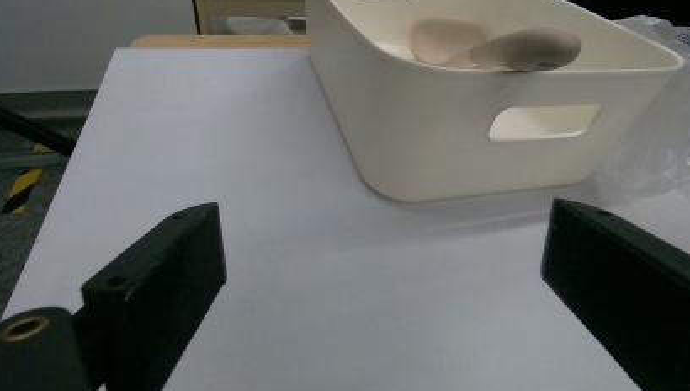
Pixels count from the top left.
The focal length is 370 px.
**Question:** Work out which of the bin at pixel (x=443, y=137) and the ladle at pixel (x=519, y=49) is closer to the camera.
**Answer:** the ladle

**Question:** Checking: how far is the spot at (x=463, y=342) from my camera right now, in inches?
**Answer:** roughly 6.7in

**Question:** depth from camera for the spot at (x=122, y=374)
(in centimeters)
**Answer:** roughly 6.2cm

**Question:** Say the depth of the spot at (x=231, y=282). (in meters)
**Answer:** roughly 0.183m

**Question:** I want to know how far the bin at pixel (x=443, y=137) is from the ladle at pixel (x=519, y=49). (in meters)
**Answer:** roughly 0.055m

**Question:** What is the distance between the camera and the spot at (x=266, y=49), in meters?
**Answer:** roughly 0.395m

